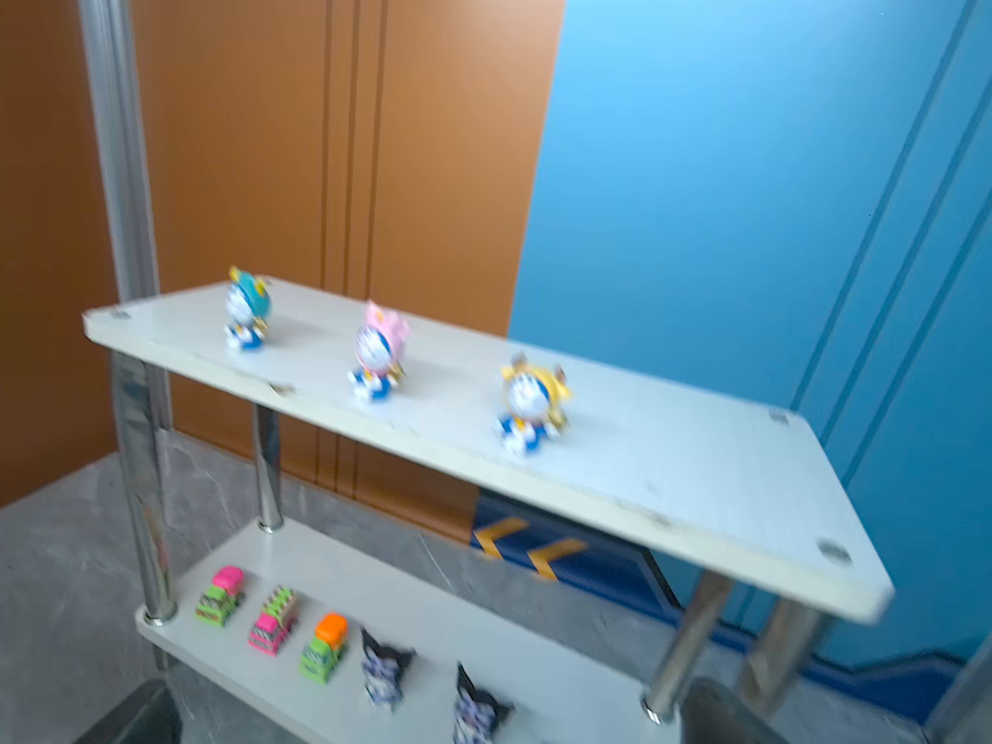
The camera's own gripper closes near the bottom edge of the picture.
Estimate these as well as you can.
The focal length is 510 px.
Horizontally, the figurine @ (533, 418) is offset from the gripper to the right.
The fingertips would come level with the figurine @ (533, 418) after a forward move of 0.176 metres.
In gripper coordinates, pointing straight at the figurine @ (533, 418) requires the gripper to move down.
